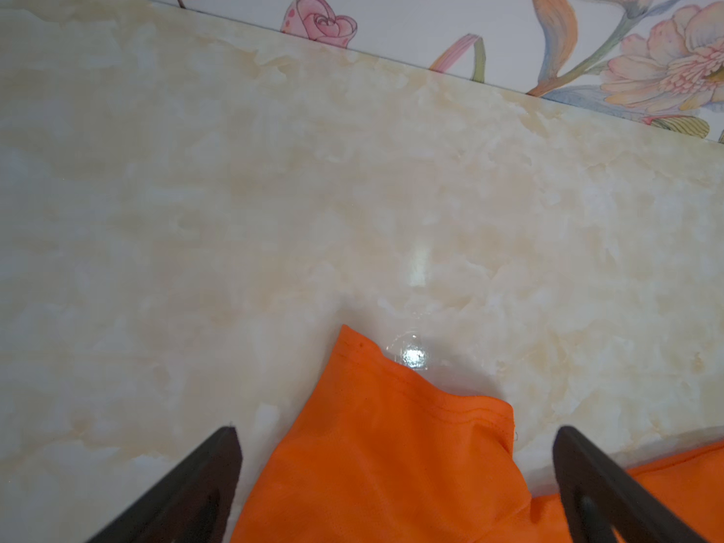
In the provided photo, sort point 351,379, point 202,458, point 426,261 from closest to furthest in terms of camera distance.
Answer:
1. point 202,458
2. point 351,379
3. point 426,261

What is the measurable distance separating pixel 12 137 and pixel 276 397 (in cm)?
19.4

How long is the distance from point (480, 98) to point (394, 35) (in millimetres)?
77

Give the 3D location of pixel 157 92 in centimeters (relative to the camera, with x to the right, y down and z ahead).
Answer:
(-12.2, -10.2, 21.1)

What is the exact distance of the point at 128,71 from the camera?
0.211 metres

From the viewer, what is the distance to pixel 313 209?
0.210 meters

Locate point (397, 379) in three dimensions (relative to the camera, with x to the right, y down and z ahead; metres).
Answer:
(0.022, 0.059, 0.192)

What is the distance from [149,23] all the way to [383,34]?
14.6cm

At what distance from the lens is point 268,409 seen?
19.1 cm

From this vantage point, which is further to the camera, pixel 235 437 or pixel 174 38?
pixel 174 38

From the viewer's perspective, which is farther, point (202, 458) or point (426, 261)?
point (426, 261)

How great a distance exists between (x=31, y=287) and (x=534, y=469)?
0.299m

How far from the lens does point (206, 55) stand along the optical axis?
218 millimetres

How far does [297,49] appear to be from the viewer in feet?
0.741

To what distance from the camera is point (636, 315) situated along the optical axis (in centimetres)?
22.4

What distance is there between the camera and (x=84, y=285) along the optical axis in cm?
19.1

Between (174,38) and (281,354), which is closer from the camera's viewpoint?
(281,354)

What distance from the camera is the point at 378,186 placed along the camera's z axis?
0.713ft

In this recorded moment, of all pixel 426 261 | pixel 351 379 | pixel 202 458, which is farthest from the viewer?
pixel 426 261

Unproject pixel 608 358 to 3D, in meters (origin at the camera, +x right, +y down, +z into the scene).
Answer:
(0.176, 0.058, 0.216)

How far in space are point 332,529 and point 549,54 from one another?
29.9cm

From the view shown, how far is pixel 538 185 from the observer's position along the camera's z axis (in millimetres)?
231

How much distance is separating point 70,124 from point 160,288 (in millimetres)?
102
